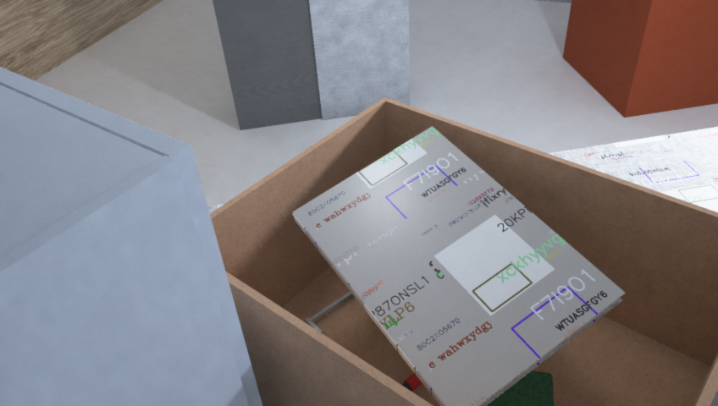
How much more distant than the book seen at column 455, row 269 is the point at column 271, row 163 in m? 1.79 m
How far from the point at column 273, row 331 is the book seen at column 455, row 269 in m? 0.16 m
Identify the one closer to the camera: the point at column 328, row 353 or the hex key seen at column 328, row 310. the point at column 328, row 353
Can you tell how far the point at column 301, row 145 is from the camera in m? 2.39 m
